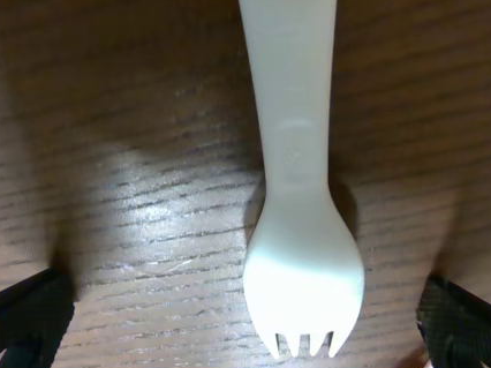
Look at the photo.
Say how the jaws should travel, in their own frame, to arrive at the white fork. Use a full sentence.
=> For the tool tip to get to the white fork, move it 0.013 m right, 0.020 m up and 0.010 m back.
